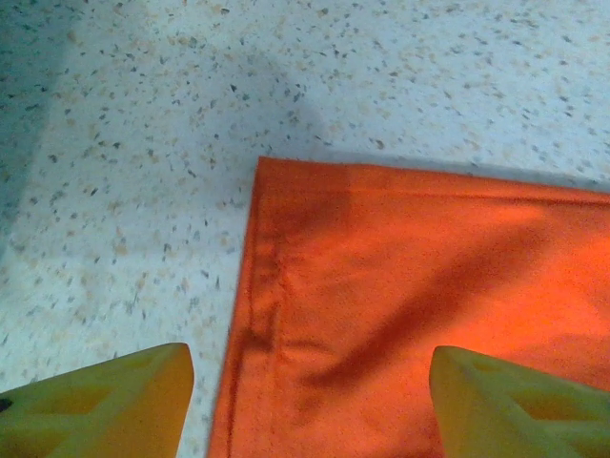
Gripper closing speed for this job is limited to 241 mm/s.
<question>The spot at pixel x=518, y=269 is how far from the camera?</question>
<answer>Approx. 6.0 in</answer>
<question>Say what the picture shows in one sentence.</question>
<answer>A wrist camera view shows a piece of orange-red cloth lying on a pale speckled surface, with two yellowish gripper fingers at the bottom.</answer>
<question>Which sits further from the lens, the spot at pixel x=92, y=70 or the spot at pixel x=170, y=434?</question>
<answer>The spot at pixel x=92, y=70</answer>
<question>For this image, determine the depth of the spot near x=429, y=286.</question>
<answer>Approx. 6.0 in</answer>
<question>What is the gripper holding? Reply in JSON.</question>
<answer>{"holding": null}</answer>
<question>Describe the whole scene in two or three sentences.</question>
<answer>An orange-red cloth with stitched edges lies on a pale, speckled surface, with one corner in view. Two yellowish gripper fingers reach in from the bottom left and bottom right, spread apart. Soft shadows fall across the cloth and the surface.</answer>
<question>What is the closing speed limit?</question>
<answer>The closing speed limit is 241 mm/s.</answer>
